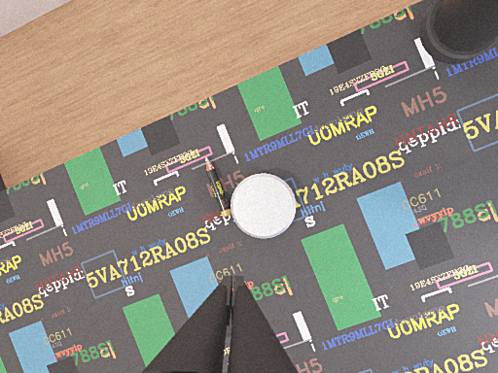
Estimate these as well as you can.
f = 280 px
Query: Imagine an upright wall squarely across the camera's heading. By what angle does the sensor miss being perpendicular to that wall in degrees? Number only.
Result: 6
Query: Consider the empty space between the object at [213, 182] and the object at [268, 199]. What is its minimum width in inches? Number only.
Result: 0.2
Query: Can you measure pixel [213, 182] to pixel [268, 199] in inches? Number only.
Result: 3.3
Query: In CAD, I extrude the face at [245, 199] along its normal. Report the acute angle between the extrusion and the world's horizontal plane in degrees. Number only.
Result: 90
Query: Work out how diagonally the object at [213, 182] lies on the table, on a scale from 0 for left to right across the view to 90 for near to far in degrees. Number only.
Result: 70
